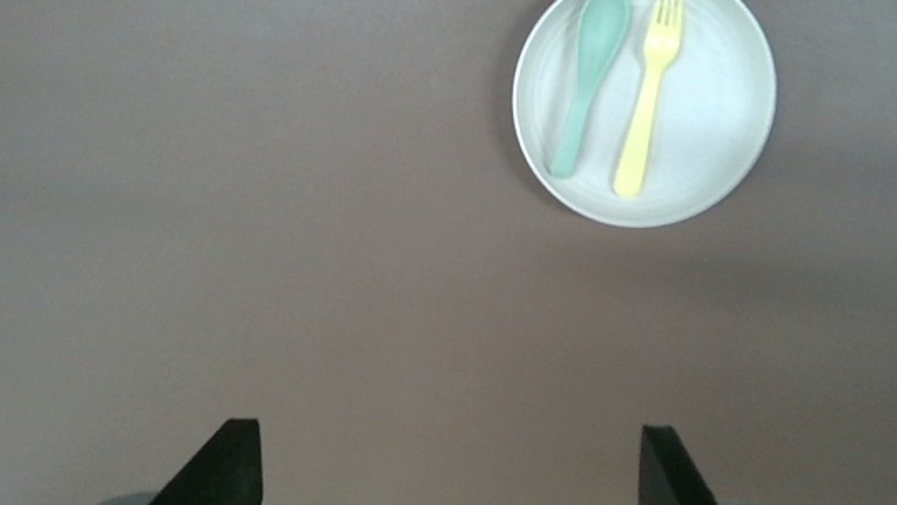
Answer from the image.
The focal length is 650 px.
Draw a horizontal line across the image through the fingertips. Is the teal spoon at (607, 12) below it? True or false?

False.

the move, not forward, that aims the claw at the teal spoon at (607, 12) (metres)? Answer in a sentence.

For a straight-on approach to the teal spoon at (607, 12), shift the end effector 0.096 meters right and 0.188 meters up.

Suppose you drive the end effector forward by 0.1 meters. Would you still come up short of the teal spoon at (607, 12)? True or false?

True

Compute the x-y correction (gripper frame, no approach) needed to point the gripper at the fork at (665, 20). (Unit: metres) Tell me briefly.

Move 0.141 meters right and 0.183 meters up.

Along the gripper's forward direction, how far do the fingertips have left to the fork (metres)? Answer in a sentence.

The remaining forward travel before the fingers are even with the fork is 0.341 meters.

